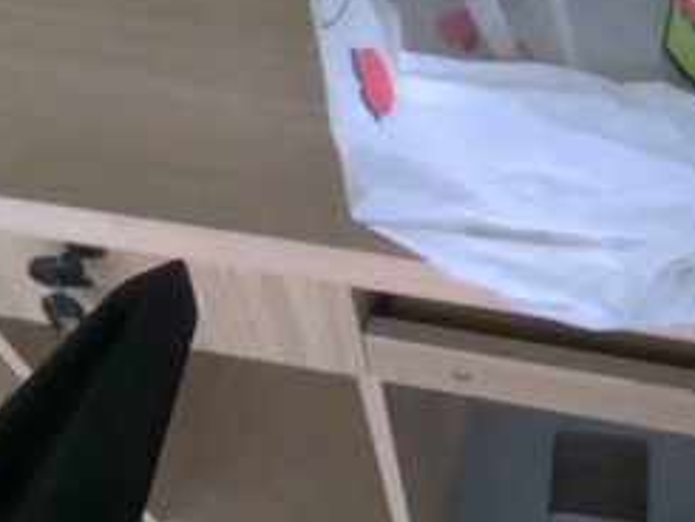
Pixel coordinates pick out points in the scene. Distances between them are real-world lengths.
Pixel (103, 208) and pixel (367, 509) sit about 60 cm from each other.
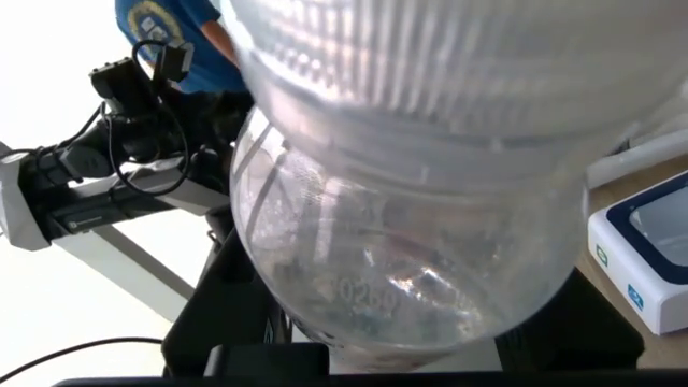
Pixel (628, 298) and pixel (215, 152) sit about 44 cm from each other.
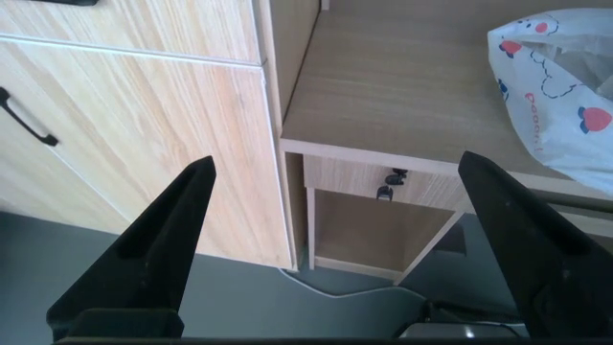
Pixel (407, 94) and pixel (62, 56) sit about 46 cm from each other.
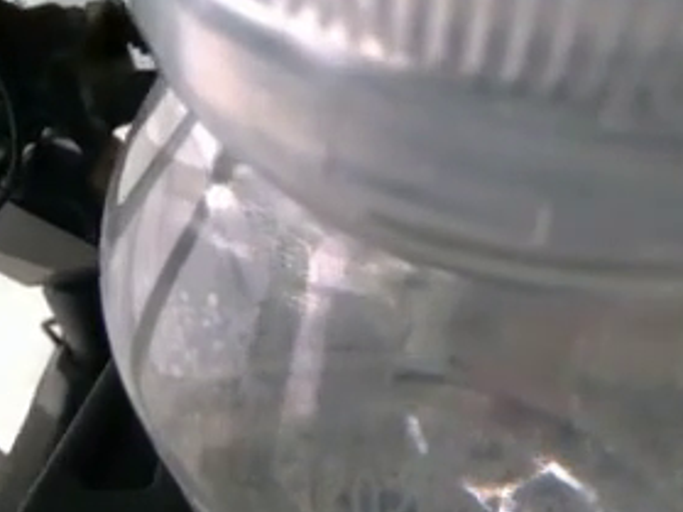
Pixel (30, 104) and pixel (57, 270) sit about 10 cm from each other.
